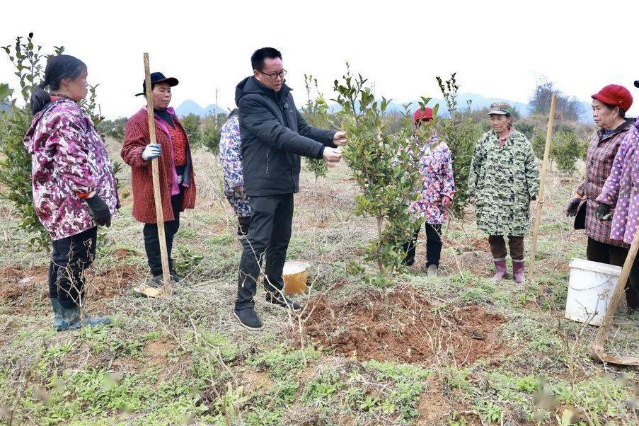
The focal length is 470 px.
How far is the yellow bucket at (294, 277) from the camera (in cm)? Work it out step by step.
Edge pixels: (295, 260), (295, 294)
Actual size ≈ 28.6 cm
Size in pixels = 294 - 260 = 34 px
Distance from the camera = focal length · actual size / size in pixels = 470 · 28.6 / 34 = 395.4 cm
